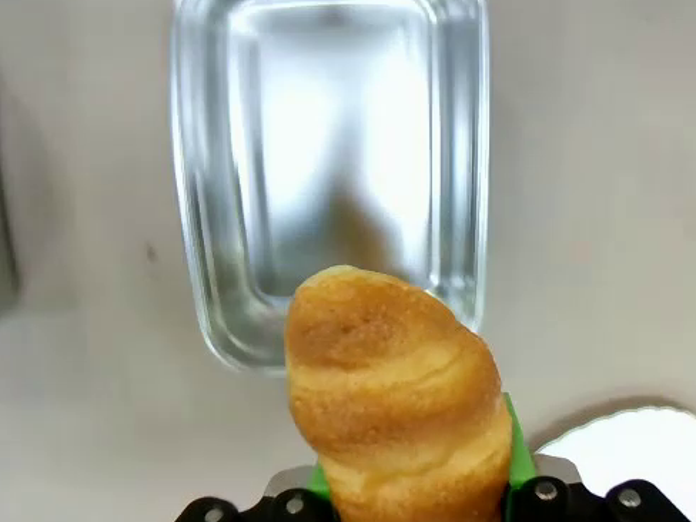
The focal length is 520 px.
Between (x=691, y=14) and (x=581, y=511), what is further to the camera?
(x=691, y=14)

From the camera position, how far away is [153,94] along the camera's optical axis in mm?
249

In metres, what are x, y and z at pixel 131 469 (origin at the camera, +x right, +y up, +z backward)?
(-0.154, -0.143, -0.320)

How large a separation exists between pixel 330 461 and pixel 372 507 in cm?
1.4

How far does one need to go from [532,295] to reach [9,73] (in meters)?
0.333

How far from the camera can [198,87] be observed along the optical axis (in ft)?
0.730

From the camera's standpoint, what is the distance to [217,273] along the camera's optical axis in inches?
10.02

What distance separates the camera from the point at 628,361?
301mm

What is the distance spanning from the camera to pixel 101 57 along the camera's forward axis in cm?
24.2

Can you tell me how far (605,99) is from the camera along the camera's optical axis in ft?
0.827

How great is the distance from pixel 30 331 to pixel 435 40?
294mm

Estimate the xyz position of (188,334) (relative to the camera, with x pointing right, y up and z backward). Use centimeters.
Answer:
(-9.3, -4.2, -29.0)

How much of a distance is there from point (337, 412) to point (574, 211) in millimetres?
220

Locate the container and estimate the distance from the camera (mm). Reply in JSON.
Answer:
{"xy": [327, 144], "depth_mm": 256}

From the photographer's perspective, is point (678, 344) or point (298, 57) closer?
point (298, 57)

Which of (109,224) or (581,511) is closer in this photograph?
(581,511)

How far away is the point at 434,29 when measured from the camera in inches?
9.33

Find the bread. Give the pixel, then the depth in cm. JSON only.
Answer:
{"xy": [401, 422], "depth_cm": 10.1}

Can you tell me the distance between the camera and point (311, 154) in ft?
0.843
